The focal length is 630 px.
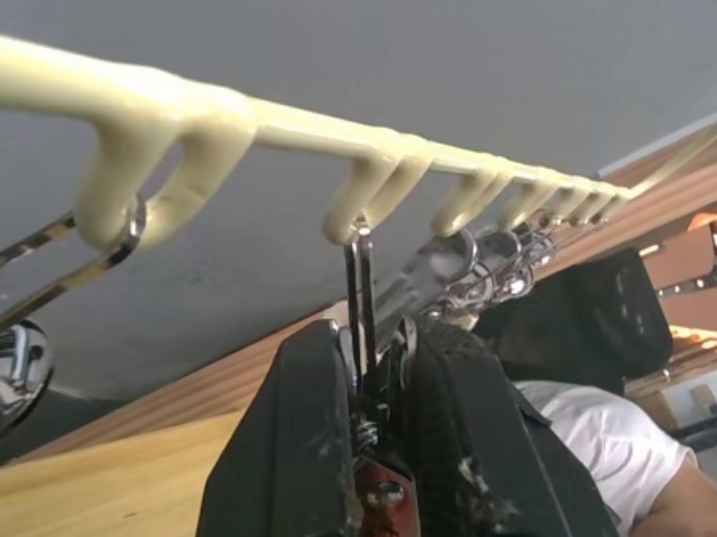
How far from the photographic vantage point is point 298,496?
0.060 m

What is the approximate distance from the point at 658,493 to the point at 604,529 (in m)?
0.993

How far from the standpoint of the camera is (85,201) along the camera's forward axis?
0.244 feet

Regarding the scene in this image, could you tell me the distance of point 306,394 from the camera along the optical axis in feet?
0.241

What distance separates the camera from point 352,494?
6.1 cm

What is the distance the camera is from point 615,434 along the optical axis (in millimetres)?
922

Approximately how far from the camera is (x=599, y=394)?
951mm

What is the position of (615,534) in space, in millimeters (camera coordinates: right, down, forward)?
(26, 27, 63)

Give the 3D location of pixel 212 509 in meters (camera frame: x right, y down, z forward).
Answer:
(-0.015, 0.024, 0.062)

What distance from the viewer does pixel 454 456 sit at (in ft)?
0.217

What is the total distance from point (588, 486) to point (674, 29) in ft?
1.844

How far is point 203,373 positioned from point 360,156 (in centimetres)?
46.4

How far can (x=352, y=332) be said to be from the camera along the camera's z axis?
0.095 meters

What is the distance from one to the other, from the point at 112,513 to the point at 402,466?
0.312m

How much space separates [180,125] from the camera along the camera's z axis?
6.5cm

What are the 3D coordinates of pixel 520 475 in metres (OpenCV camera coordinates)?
(0.016, 0.021, 0.064)
